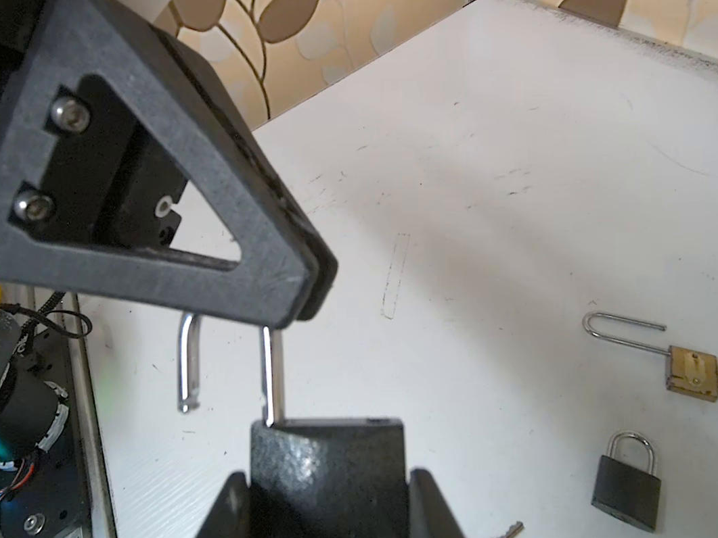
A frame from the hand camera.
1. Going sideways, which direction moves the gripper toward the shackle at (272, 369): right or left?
Left
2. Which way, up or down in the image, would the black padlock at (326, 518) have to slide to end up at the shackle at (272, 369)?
Up
